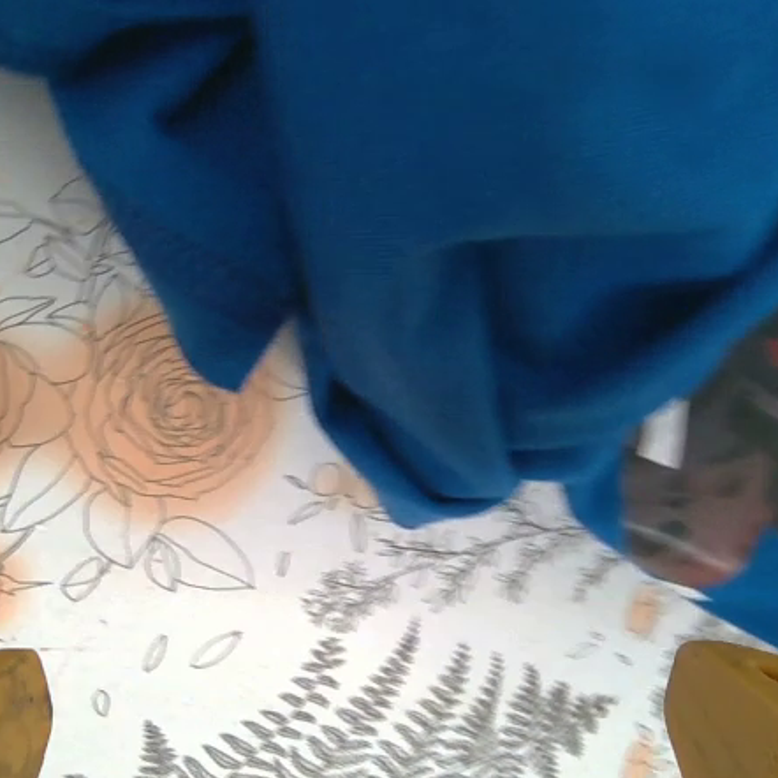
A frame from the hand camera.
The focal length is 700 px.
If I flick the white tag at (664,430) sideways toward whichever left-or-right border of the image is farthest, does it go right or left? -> left
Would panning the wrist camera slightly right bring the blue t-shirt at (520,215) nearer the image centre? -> yes
